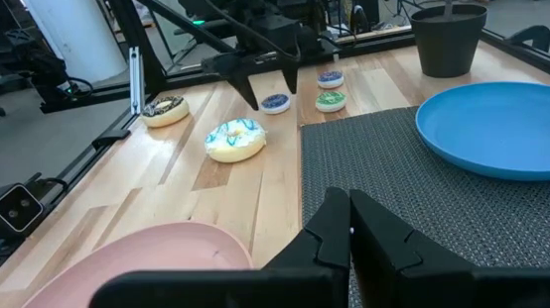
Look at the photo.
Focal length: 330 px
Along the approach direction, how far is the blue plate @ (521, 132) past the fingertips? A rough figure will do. ~11in
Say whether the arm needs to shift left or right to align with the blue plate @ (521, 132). Right
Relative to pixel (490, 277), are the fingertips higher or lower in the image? Higher
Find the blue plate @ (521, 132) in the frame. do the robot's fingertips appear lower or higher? Lower
